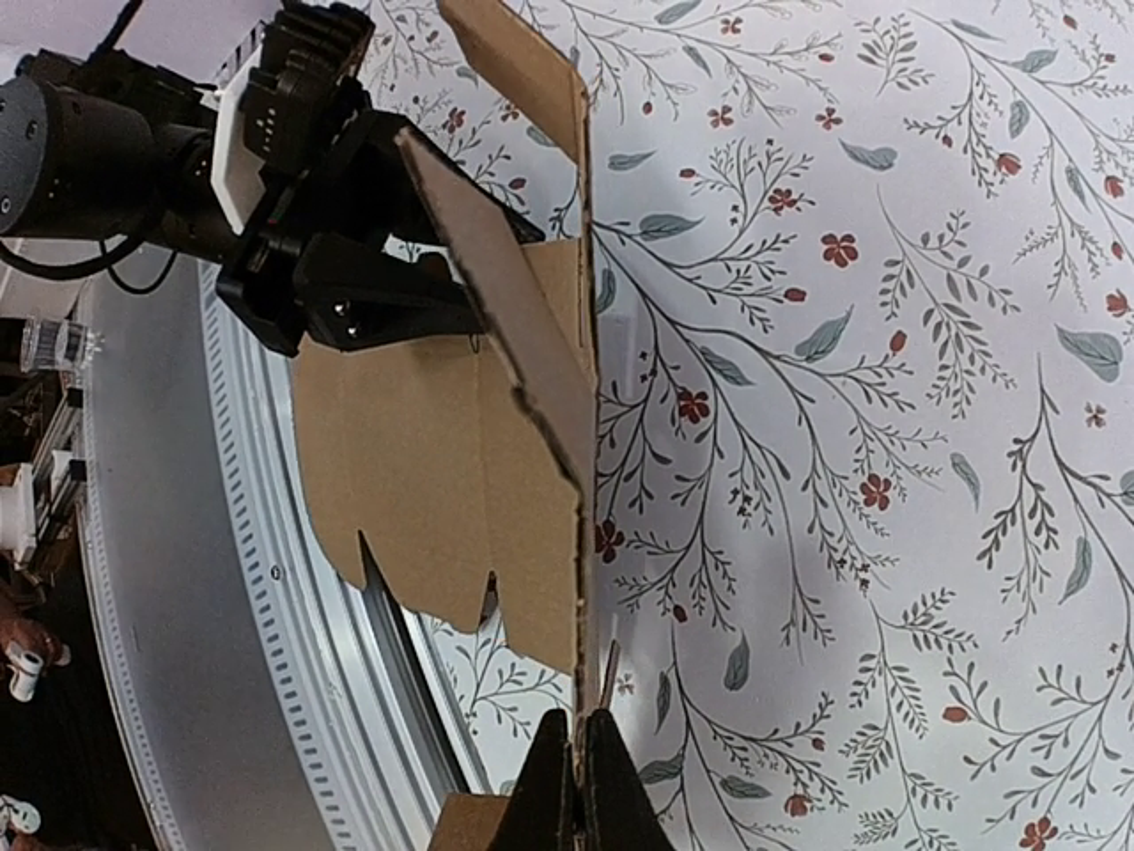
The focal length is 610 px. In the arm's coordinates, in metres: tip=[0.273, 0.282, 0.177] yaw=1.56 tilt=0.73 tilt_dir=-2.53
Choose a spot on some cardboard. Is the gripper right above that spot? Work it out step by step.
Cardboard: pixel (447, 447)
Spot straight below the gripper: (760, 592)
Offset right in the picture ≈ -0.139 m
Offset up in the picture ≈ 0.069 m
Picture right, in the arm's axes = (cos(yaw), sin(yaw)) = (cos(1.56), sin(1.56)) = (0.011, 1.000)
Picture up, in the arm's axes = (-sin(yaw), cos(yaw)) = (-1.000, 0.011)
Move = offset right × picture right + offset up × picture up = -0.139 × (0.011, 1.000) + 0.069 × (-1.000, 0.011) = (-0.071, -0.138) m
Target = tip + move = (0.273, 0.282) + (-0.071, -0.138) = (0.202, 0.144) m
Length of the move = √((-0.071)² + (-0.138)²) = 0.155 m
Lined up (within 0.02 m)? 0.155 ≥ 0.02, so no
